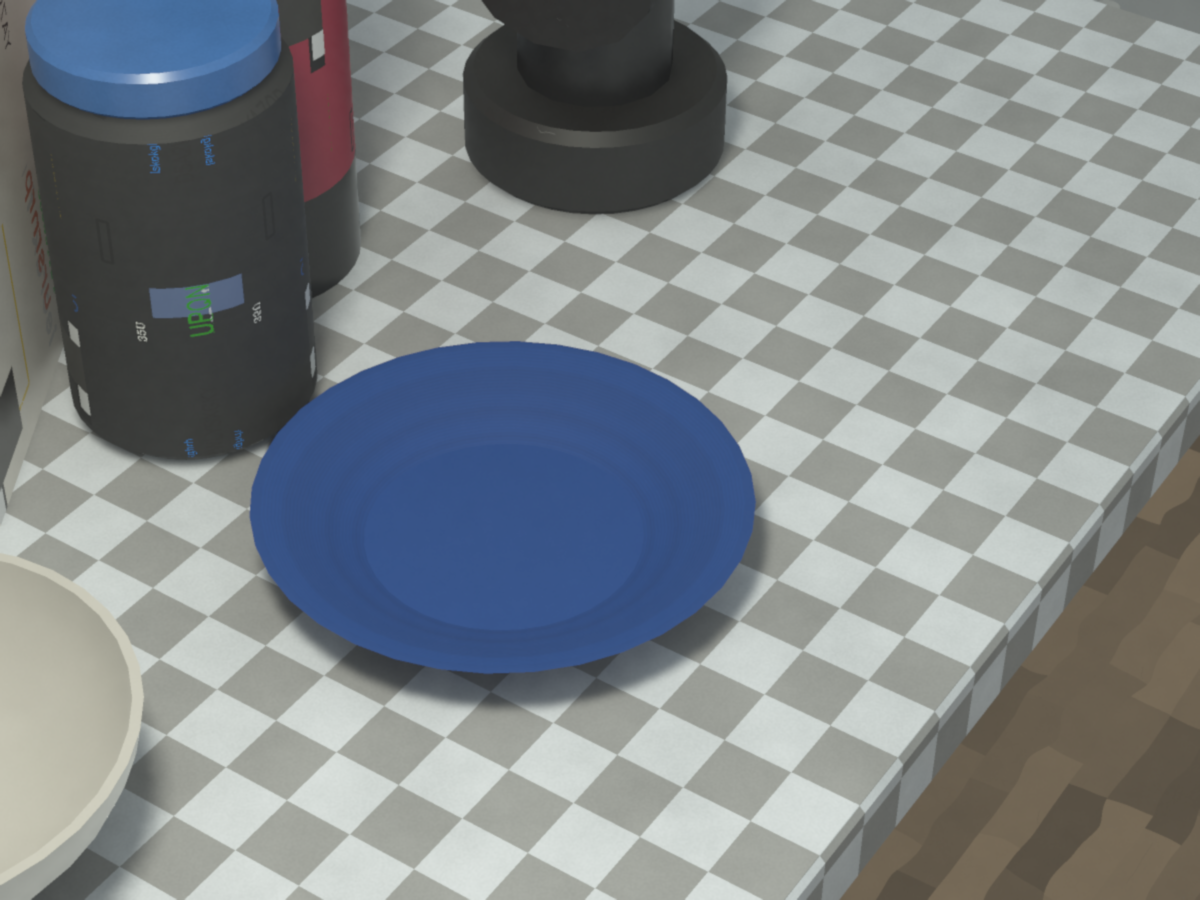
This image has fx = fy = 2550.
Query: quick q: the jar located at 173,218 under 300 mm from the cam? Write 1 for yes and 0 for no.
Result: 0
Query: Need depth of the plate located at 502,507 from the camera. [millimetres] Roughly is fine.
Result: 788
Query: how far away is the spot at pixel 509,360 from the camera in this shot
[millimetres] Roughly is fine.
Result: 823
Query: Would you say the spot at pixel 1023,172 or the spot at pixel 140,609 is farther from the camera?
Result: spot at pixel 1023,172
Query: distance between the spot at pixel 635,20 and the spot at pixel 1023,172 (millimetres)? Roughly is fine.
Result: 169
